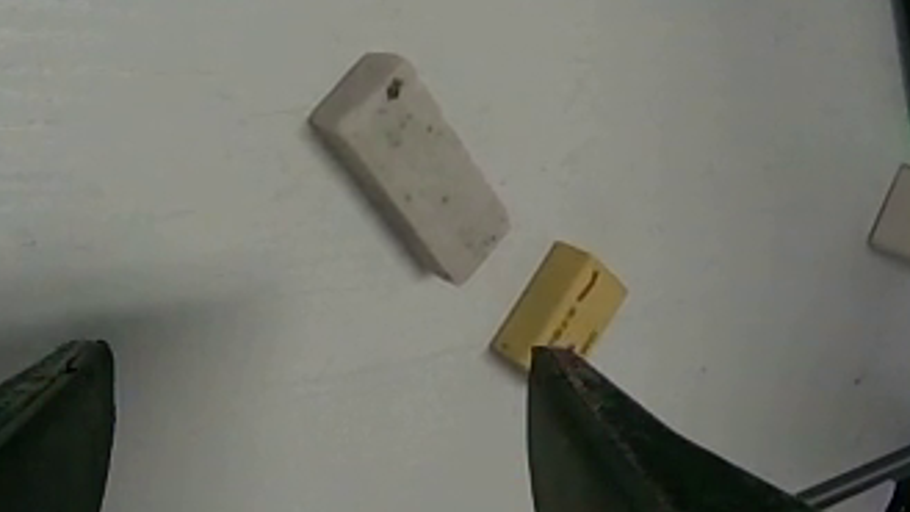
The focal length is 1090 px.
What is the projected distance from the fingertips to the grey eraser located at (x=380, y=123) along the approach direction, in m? 0.073 metres
